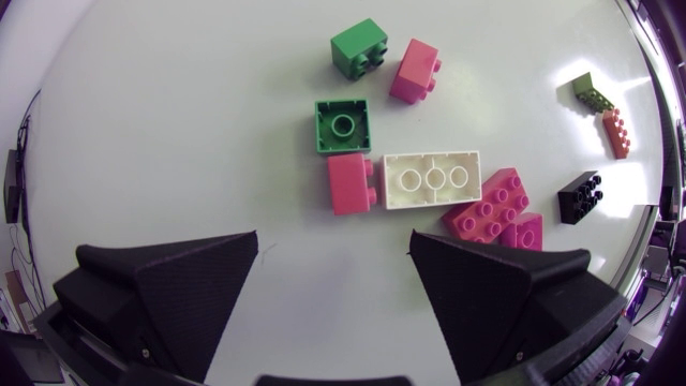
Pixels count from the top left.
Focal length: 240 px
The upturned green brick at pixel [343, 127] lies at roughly 15 cm from the camera.
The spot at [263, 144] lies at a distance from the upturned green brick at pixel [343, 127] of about 6 cm.
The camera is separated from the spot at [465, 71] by 16 cm.
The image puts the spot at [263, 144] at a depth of 16 cm.
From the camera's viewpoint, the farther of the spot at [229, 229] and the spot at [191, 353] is the spot at [229, 229].
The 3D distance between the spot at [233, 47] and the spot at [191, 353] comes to 20 cm.
